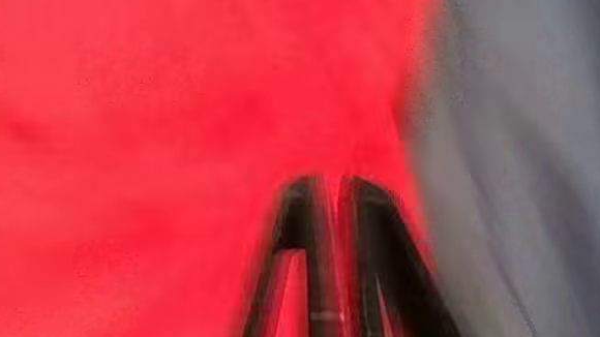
What's the distance from my viewpoint to point x=422, y=43 in cm?
=> 19.6
How far away from the viewer does point x=468, y=167 sit in cm?
=> 20.2
Distance from point x=512, y=23 to point x=422, y=43 in cm?
=> 2.6
what is distance of point x=471, y=190 to the camera
Answer in cm.
=> 20.3
Tell me the distance from the viewpoint to point x=457, y=123. Answer in cm.
=> 20.1
